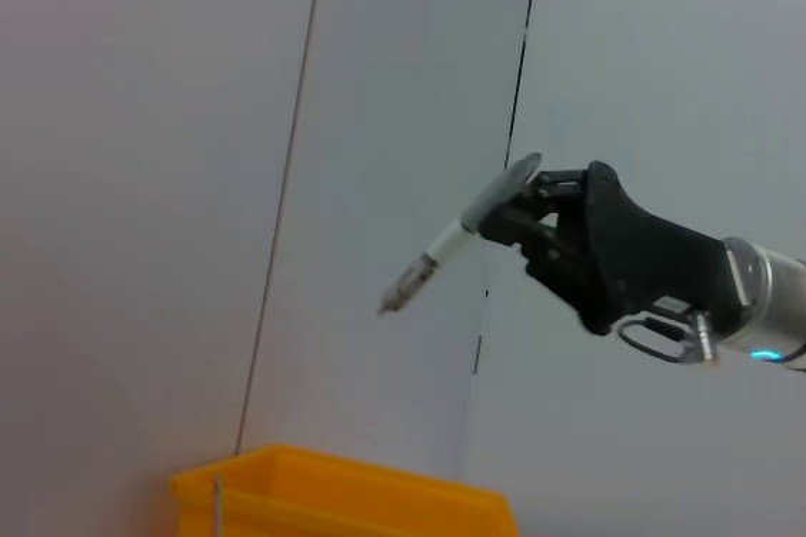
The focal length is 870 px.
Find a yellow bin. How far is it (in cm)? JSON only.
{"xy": [353, 502], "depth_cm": 63.2}
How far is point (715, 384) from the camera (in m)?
0.922
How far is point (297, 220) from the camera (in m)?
0.660
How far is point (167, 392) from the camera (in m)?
0.560
